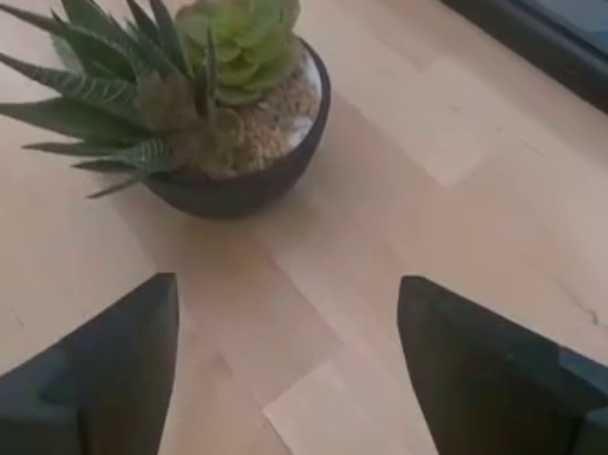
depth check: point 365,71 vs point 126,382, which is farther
point 365,71
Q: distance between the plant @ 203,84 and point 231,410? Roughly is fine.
13 cm
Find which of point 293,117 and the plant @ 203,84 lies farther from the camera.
point 293,117
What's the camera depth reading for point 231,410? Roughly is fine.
22 cm
